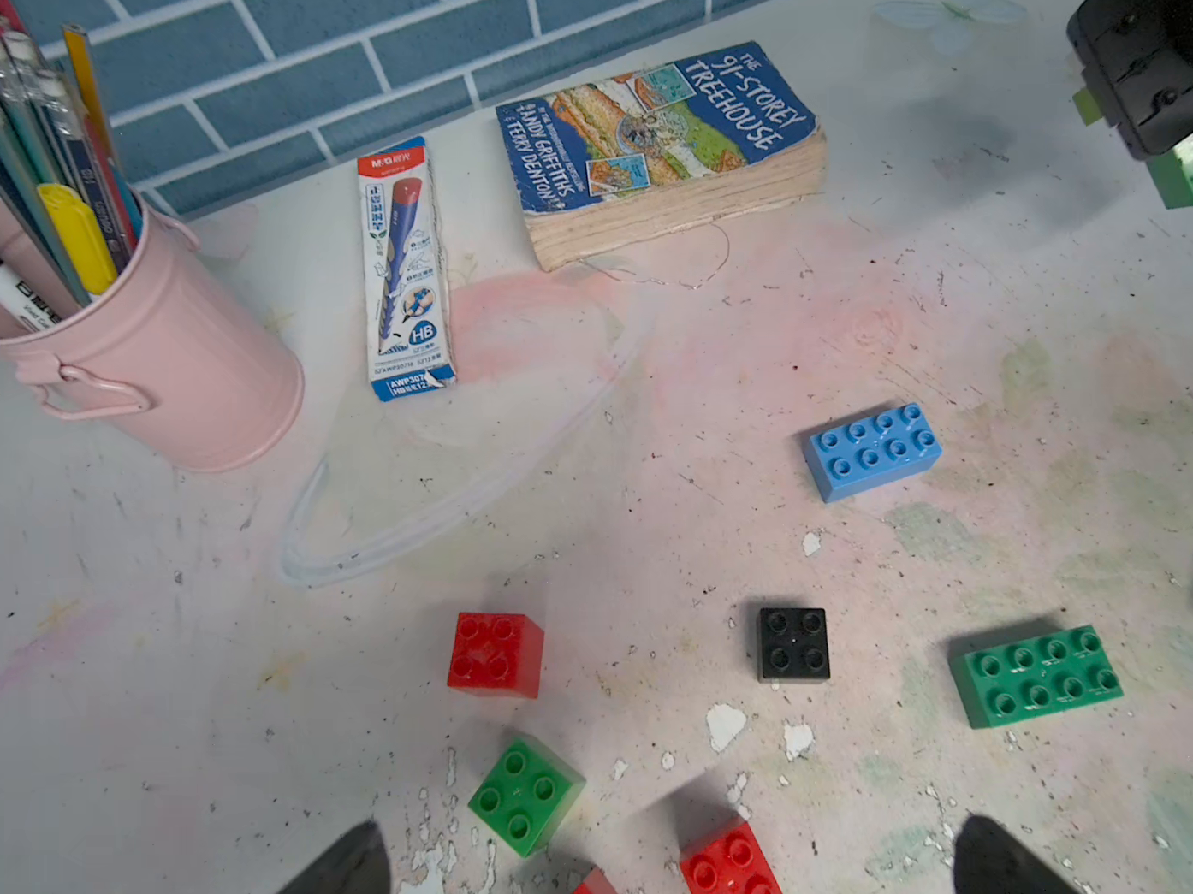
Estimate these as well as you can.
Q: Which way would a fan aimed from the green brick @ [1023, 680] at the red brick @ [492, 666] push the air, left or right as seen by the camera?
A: left
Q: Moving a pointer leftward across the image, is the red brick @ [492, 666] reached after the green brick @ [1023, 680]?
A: yes
